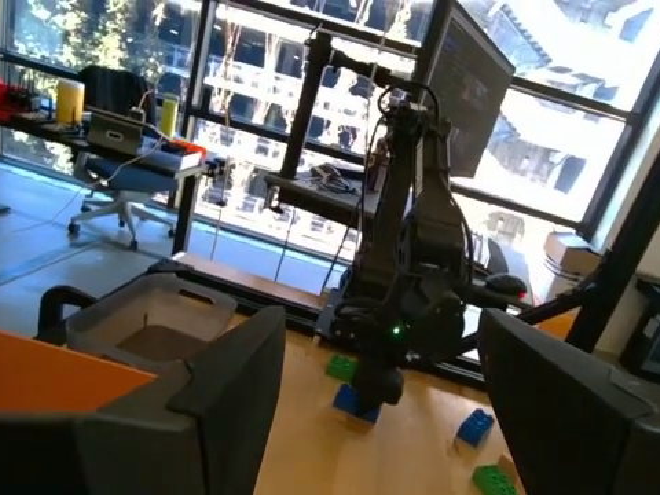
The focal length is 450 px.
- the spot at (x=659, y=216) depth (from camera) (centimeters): 64.1
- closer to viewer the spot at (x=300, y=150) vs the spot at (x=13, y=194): spot at (x=300, y=150)
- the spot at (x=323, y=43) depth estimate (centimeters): 114.9
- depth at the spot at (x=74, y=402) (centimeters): 40.7
